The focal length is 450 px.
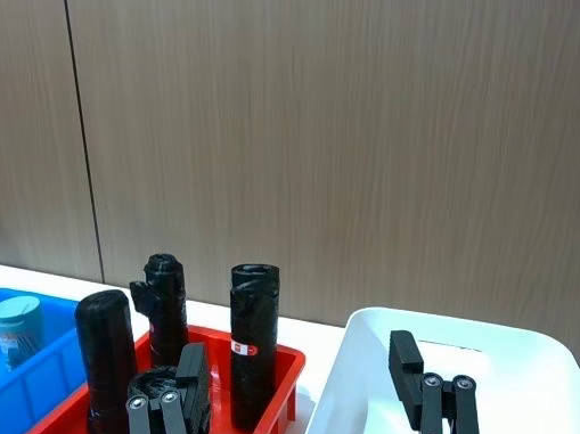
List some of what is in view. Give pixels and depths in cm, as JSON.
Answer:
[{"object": "white box", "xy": [473, 337], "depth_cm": 43.3}]

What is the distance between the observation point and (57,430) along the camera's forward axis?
369mm

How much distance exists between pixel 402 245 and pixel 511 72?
0.233m

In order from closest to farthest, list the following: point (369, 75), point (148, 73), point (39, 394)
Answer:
point (39, 394) < point (369, 75) < point (148, 73)

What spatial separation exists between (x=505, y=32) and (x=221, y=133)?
355 mm

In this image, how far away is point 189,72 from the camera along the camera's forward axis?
589mm

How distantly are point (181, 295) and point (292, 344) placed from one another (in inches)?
8.02

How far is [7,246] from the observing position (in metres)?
0.787

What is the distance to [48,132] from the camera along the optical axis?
2.252 feet

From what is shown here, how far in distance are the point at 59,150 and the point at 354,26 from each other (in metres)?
0.482

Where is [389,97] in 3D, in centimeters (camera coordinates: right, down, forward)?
(11.5, -14.0, 52.0)

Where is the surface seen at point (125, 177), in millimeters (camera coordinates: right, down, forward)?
(-246, -60, 669)

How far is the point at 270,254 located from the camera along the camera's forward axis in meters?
0.635

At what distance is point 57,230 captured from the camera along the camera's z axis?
0.741 meters

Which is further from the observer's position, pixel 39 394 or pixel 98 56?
pixel 98 56

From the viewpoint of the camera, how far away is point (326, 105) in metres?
0.546

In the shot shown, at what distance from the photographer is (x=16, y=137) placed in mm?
708

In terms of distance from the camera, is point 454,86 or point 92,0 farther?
point 92,0
